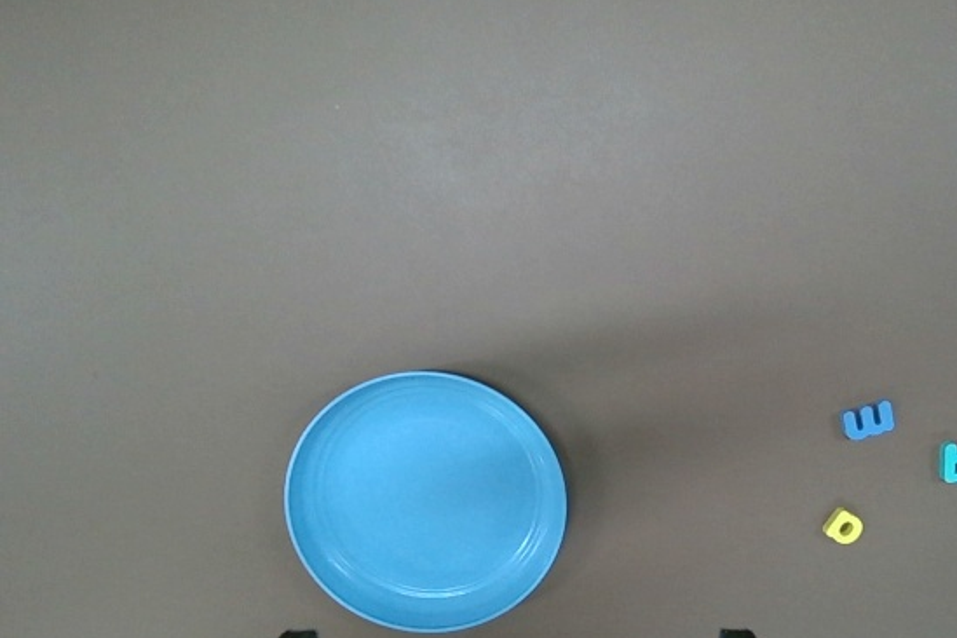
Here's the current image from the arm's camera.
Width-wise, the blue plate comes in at 19.7 centimetres.
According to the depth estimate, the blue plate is 49.5 centimetres from the camera.
